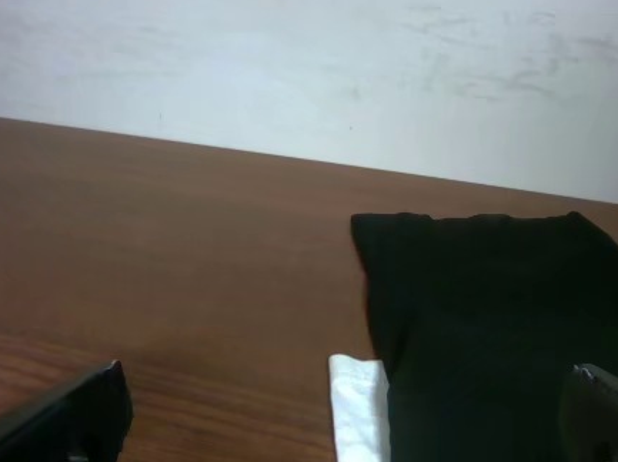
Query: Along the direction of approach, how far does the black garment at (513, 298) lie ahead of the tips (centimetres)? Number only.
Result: 25.4
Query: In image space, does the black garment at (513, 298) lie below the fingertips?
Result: no
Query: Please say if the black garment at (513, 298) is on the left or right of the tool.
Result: right
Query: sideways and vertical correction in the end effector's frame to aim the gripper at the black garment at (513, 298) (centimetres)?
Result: right: 13.9, down: 15.3
